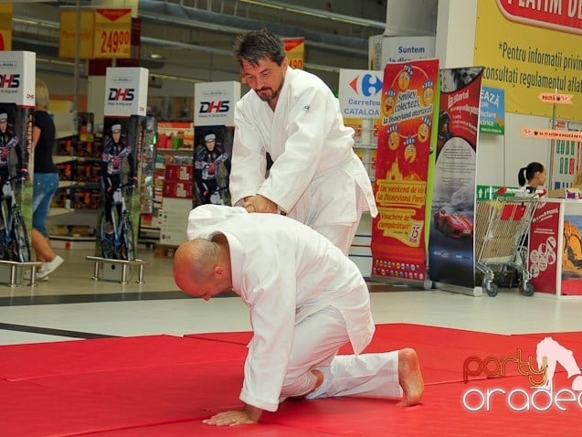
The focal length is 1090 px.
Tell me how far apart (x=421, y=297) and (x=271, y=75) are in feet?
17.4

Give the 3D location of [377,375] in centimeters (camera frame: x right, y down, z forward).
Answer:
(31, 55, 386)

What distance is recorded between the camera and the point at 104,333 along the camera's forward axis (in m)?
5.92

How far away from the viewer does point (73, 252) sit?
1273 cm

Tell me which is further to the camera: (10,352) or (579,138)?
(579,138)

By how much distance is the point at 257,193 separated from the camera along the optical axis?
4.17 m

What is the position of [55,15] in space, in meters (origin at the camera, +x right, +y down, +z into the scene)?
(-4.44, -3.81, 20.56)

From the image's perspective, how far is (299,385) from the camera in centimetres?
367

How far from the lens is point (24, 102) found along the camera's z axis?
8379 mm

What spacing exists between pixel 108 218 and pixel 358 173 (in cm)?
501

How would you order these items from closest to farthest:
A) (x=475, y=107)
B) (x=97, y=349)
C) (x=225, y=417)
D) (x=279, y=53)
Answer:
(x=225, y=417)
(x=279, y=53)
(x=97, y=349)
(x=475, y=107)

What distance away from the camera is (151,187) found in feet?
43.3

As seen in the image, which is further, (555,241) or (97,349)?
(555,241)

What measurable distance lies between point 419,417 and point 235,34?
19.4 metres

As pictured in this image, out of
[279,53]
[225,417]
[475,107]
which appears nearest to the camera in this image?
[225,417]

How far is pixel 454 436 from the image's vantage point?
3329 millimetres

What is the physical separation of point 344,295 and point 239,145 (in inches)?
42.2

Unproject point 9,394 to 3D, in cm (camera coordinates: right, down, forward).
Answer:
(-95, 60, 370)

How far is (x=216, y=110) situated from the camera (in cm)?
1020

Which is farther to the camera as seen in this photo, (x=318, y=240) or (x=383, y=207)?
(x=383, y=207)

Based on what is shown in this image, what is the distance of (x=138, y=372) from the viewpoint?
14.3 feet

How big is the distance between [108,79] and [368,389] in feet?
19.6

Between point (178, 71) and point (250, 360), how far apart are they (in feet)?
82.1
